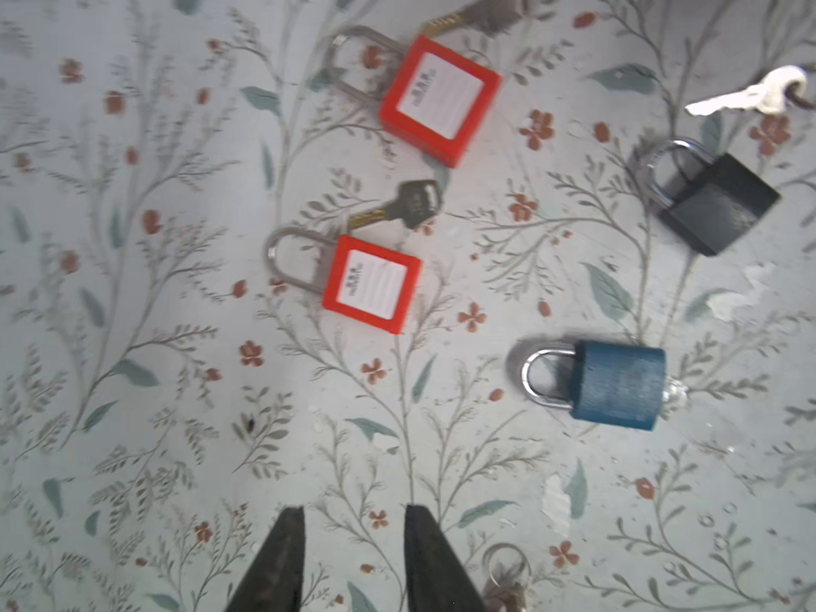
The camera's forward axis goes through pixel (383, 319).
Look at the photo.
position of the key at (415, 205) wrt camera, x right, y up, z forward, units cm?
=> [3.3, 5.9, 19.8]
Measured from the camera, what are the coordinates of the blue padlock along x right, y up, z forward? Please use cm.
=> [12.5, -2.8, 17.2]
